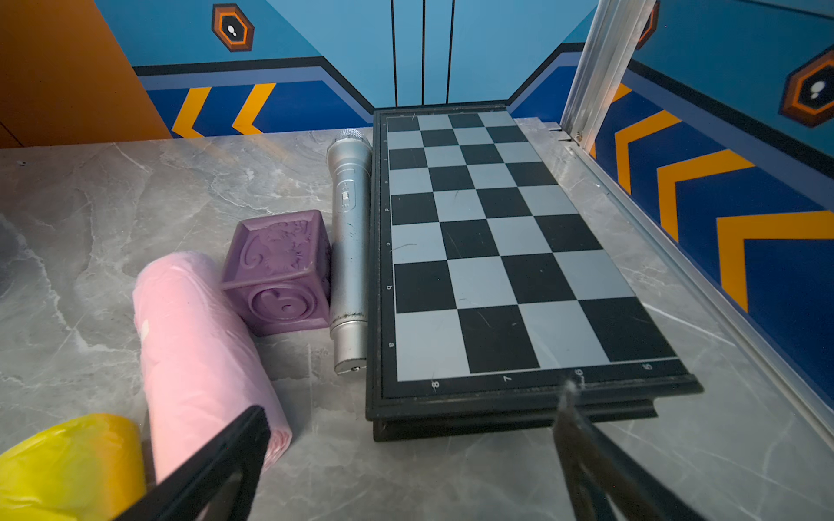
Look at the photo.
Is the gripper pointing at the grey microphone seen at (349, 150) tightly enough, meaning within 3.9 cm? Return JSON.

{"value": false}

